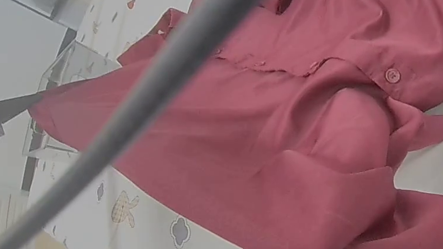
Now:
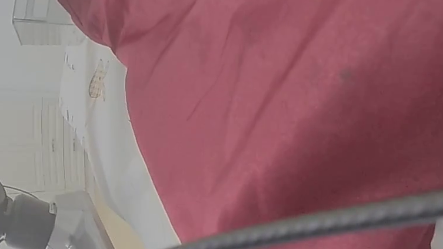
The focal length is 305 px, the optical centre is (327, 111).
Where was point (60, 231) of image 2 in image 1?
out of view
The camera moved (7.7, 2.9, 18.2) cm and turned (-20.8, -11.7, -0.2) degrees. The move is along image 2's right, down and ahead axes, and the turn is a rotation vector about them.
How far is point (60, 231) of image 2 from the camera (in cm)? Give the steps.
Same point in image 1: out of view, so can't triangulate
Estimated depth ≈ 33.6 cm
